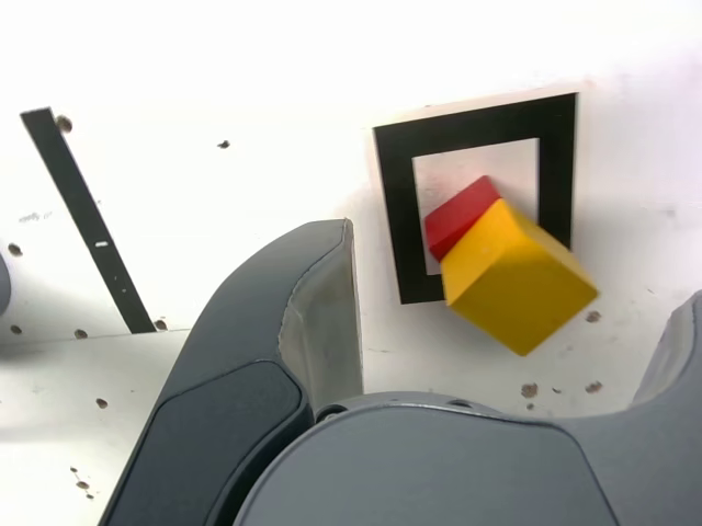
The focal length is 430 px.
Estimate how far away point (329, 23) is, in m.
0.197
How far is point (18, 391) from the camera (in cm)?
33.9
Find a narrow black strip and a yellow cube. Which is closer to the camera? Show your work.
Narrow black strip: at (87, 217), depth ≈ 25.8 cm
Yellow cube: at (518, 275), depth ≈ 15.9 cm
Comparison: 15.9 < 25.8
Answer: yellow cube
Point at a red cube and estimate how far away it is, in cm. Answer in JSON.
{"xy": [461, 215], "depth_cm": 20.4}
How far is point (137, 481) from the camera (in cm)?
6.0
